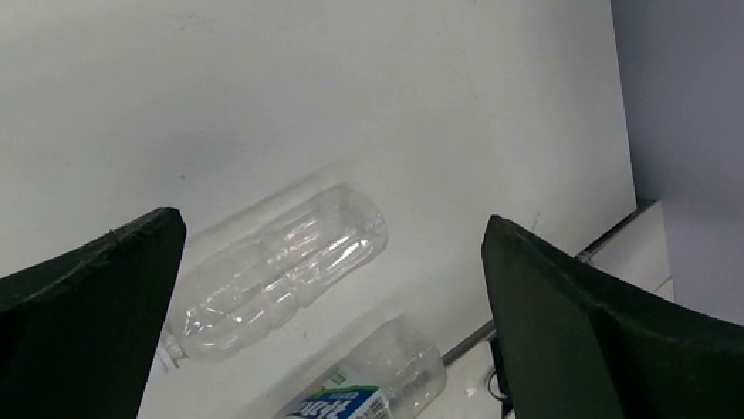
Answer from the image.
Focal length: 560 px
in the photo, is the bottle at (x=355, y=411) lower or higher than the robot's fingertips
lower

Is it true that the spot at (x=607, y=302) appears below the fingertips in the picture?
yes

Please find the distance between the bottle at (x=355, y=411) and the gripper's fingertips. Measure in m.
0.354

